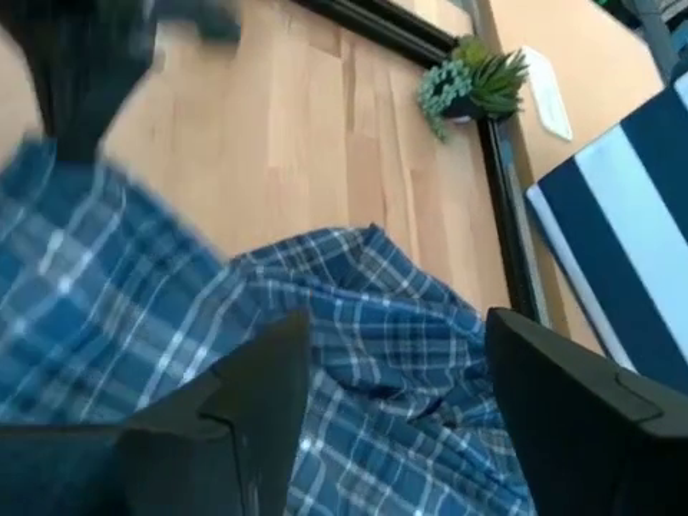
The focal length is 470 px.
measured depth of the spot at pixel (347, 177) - 51.5 centimeters
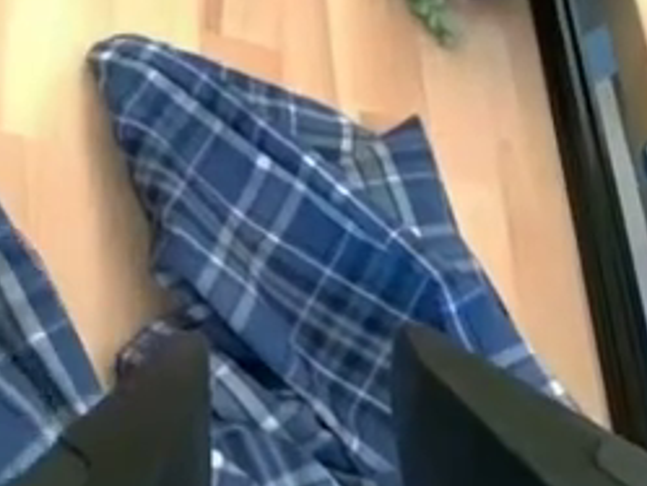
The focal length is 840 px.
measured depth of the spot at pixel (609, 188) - 52.0 centimeters
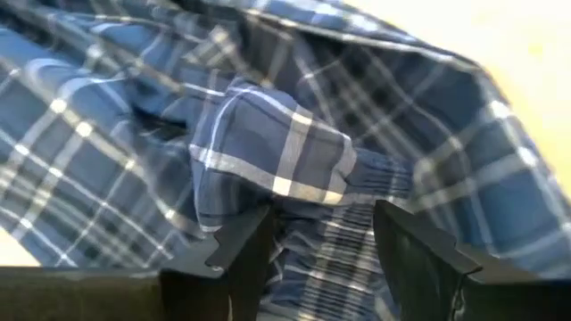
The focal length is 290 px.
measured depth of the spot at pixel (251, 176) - 10.2 centimeters
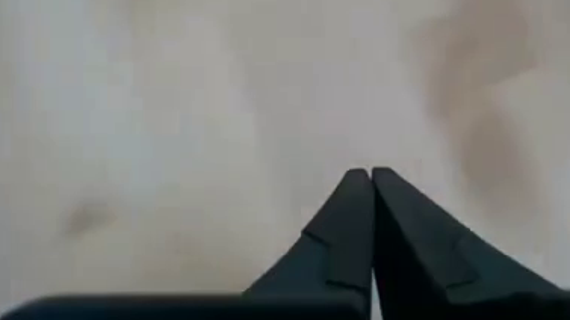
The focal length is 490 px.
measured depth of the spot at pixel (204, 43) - 25.5 centimeters
